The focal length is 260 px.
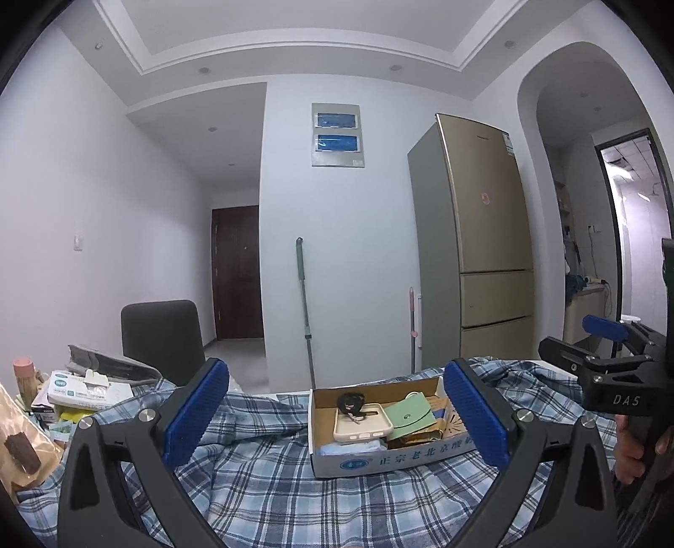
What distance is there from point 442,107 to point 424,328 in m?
1.717

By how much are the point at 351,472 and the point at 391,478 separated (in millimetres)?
48

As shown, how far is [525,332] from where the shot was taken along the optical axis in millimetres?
1121

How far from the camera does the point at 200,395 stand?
0.084 m

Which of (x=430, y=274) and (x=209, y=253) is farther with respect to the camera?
(x=209, y=253)

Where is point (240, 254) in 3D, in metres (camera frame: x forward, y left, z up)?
(3.933, 1.540, 0.476)

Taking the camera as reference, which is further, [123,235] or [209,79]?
[123,235]

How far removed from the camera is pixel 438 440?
0.245 m

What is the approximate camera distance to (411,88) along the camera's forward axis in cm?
155.2

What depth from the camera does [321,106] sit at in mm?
1451

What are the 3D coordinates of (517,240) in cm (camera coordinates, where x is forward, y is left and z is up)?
(109.7, -94.0, 22.9)

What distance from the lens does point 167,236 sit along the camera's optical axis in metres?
2.427

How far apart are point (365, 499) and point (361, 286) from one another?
52.22 inches

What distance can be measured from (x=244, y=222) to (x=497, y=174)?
3.731 meters

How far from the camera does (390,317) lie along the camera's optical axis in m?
1.526

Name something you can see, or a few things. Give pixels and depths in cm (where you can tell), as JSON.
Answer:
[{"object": "arched doorway", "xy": [590, 202]}, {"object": "dark wooden door", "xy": [237, 271], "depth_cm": 393.0}, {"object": "tall gold refrigerator", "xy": [483, 240], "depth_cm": 107.0}, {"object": "mop", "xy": [304, 303], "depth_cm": 144.7}, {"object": "wall-mounted breaker panel", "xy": [335, 134], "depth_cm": 147.0}]

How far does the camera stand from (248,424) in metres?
0.312
